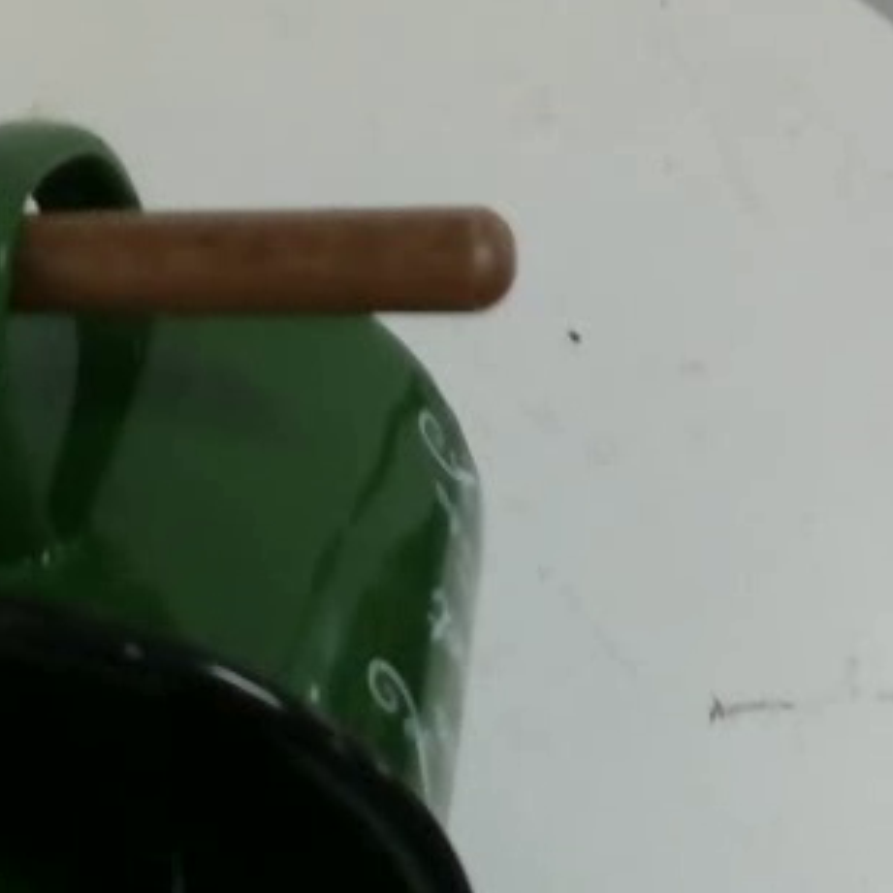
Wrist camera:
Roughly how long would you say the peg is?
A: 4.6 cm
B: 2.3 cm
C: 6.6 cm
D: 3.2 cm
A

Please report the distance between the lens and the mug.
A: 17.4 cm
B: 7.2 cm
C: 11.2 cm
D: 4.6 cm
A

